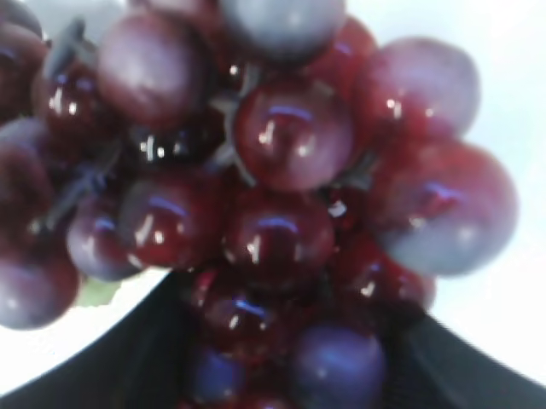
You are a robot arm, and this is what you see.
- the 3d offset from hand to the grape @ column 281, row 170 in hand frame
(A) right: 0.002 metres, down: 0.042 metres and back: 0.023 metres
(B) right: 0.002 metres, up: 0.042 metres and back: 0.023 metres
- B
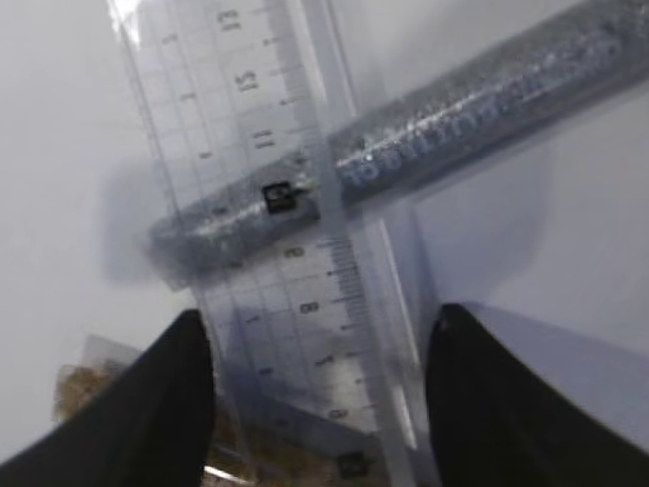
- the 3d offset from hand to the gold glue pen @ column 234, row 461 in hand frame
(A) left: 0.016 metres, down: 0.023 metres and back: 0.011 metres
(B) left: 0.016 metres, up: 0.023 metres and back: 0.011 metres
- A
